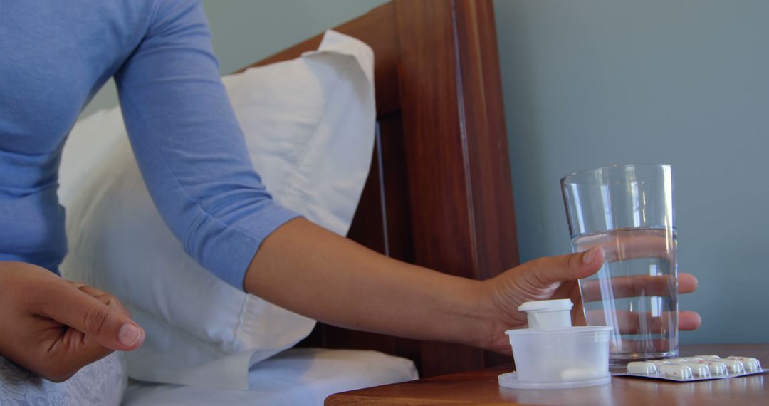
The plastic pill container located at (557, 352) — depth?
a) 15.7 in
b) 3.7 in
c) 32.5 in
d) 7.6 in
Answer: c
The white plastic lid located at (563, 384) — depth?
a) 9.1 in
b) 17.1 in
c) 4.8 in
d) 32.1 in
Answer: d
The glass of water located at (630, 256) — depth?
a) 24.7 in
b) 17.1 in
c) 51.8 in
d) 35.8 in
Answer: d
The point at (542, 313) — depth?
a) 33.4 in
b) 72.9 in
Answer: a
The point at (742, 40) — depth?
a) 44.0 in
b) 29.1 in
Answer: a
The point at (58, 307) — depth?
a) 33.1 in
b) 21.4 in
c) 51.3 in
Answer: a
